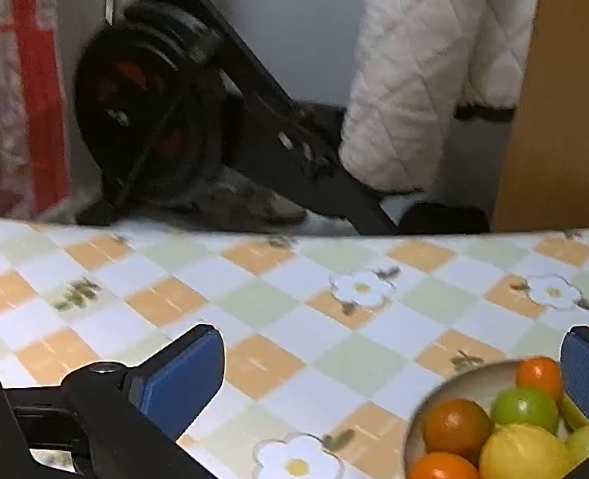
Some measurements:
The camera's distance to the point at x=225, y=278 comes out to 540 millimeters.
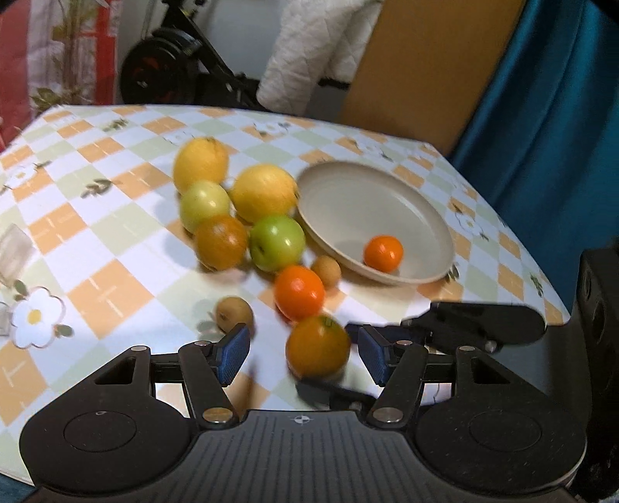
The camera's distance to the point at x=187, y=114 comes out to 405 millimeters.
